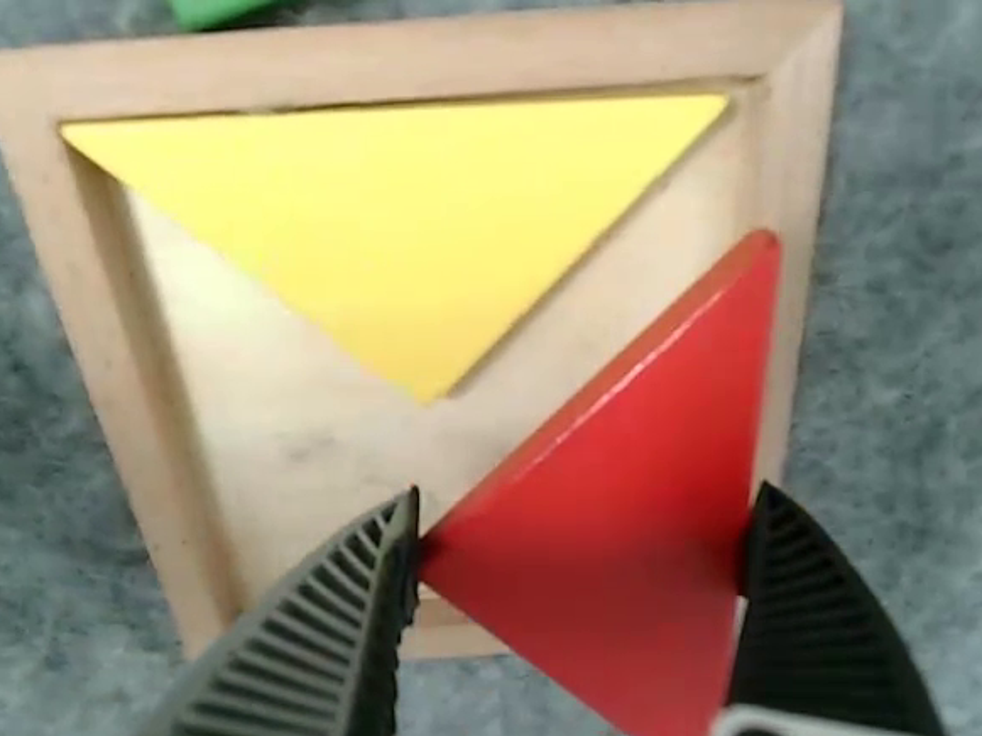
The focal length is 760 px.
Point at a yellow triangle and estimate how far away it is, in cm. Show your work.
Pixel: (404, 203)
Opposite edges: (395, 106), (408, 392)
Apparent span = sqrt((408 - 395)^2 + (392 - 106)^2) = 286 px
Actual span: about 4.8 cm
Depth = focal length * actual span / apparent span = 760 * 4.8 / 286 = 12.8 cm
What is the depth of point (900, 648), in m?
0.086
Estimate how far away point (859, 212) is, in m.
0.137
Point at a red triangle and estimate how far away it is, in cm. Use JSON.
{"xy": [624, 576], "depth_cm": 12.2}
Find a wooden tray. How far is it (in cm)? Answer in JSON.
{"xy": [76, 271], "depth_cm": 12.3}
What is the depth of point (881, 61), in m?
0.125
